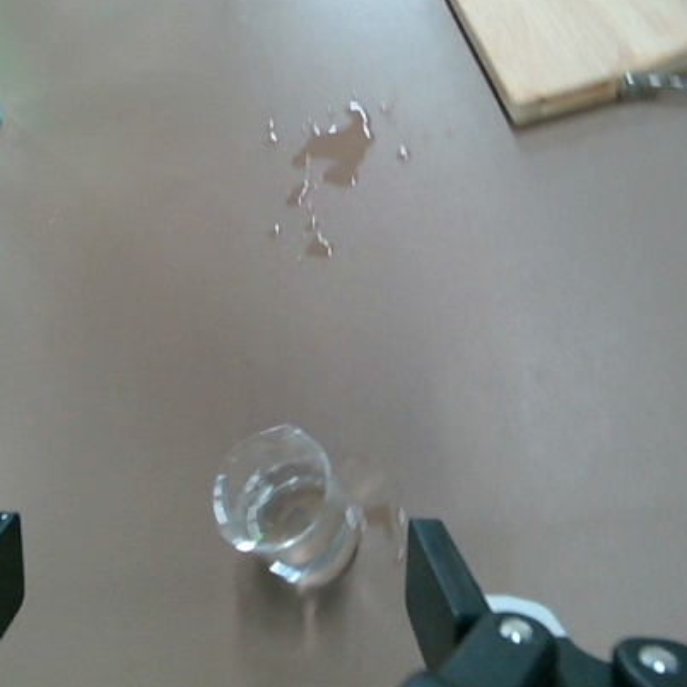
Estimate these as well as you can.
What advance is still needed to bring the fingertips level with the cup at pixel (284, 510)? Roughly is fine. 0.13 m
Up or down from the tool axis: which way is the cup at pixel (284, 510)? down
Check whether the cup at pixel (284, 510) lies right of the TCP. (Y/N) Y
